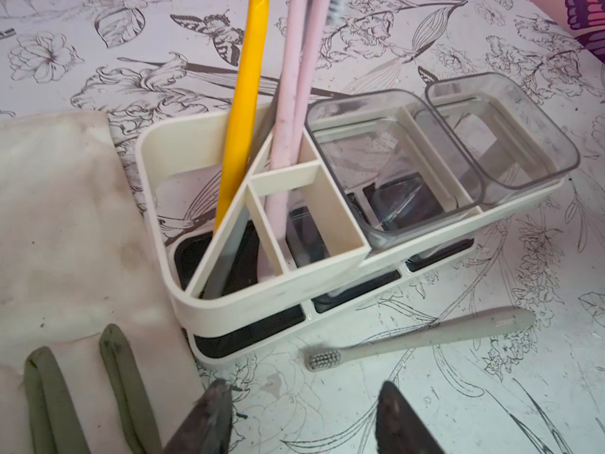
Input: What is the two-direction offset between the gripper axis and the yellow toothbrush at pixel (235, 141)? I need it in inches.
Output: left 1.2, up 2.0
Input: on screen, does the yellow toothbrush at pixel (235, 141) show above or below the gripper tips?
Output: above
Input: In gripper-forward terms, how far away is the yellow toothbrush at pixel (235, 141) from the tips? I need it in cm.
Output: 7.5
